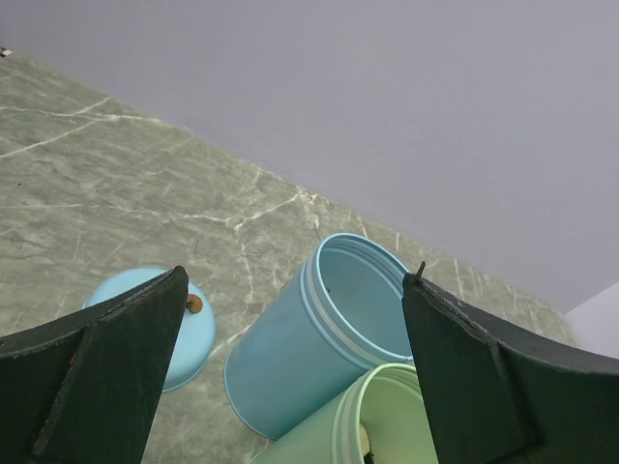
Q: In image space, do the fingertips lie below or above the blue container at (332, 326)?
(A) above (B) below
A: A
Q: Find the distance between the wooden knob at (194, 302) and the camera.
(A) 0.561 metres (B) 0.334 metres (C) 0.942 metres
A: B
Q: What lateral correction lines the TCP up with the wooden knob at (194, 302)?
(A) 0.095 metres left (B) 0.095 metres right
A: A
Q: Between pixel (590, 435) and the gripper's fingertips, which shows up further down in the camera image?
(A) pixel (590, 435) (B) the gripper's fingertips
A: A
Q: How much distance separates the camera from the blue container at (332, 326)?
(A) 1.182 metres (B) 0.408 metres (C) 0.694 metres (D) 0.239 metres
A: D
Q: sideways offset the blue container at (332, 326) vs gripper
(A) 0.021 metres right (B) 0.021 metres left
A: A
